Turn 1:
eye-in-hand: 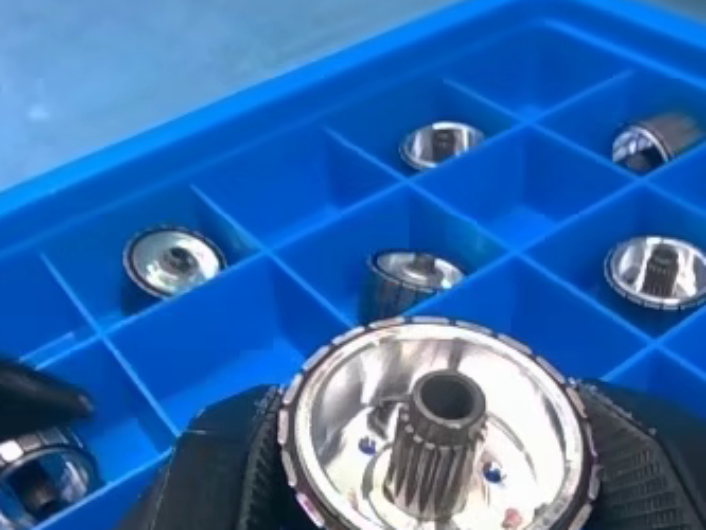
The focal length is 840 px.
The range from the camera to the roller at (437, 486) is 8 centimeters.
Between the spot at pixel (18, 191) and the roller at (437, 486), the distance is 20 centimeters.
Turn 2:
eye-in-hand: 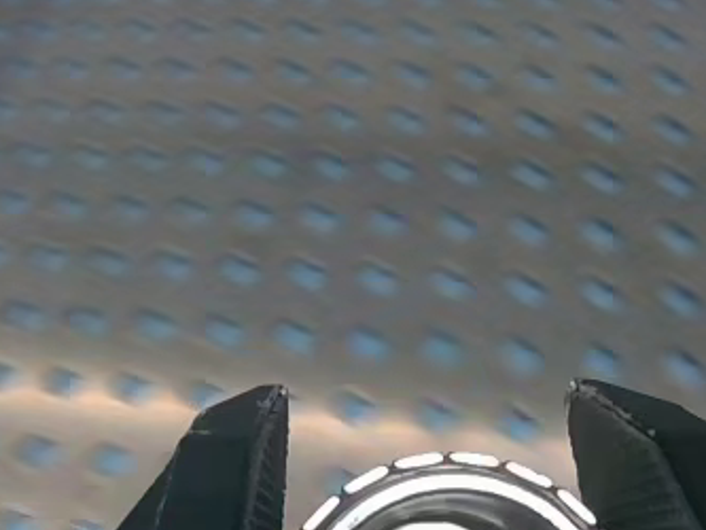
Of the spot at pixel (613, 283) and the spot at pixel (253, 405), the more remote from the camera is the spot at pixel (613, 283).
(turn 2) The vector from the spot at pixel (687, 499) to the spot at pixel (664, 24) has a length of 19 centimeters.
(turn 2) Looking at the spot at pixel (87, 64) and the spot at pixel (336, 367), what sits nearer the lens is the spot at pixel (336, 367).
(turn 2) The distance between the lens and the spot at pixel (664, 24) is 23 centimeters.
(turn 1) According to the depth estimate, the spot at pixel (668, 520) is 7 centimeters from the camera.
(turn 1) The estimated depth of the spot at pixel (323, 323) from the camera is 24 centimeters.
